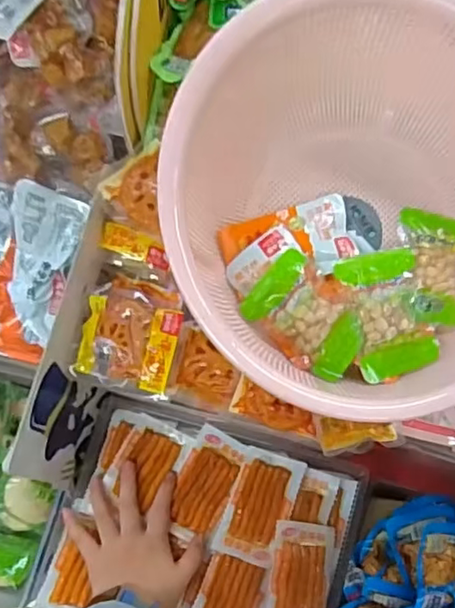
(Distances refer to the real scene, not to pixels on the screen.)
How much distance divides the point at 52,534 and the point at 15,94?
439 mm

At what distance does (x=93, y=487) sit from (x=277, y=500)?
0.196m

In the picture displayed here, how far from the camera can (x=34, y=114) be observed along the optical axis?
0.666 meters

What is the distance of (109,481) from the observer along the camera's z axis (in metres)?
0.630

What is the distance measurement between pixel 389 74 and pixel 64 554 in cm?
54.7

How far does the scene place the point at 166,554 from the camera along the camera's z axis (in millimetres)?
576

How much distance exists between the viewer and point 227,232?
0.559 m

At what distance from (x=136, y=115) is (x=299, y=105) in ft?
0.492

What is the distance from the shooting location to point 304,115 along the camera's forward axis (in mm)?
561

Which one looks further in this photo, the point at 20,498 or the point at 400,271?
the point at 20,498

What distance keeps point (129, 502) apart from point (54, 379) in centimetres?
14.8

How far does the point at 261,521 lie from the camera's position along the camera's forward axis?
0.597 metres

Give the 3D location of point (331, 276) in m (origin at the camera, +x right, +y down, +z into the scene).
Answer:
(0.094, -0.020, 0.539)

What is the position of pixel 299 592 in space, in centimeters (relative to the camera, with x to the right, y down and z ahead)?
(7.2, 29.7, 55.5)

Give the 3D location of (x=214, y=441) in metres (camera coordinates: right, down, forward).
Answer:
(-0.014, 0.152, 0.634)

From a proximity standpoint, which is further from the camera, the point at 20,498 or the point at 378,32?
the point at 20,498

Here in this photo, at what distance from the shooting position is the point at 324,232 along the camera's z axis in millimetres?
551

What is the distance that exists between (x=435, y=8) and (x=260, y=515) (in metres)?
0.470

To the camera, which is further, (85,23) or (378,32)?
(85,23)

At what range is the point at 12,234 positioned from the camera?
0.646m

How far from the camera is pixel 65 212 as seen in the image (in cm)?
64.9
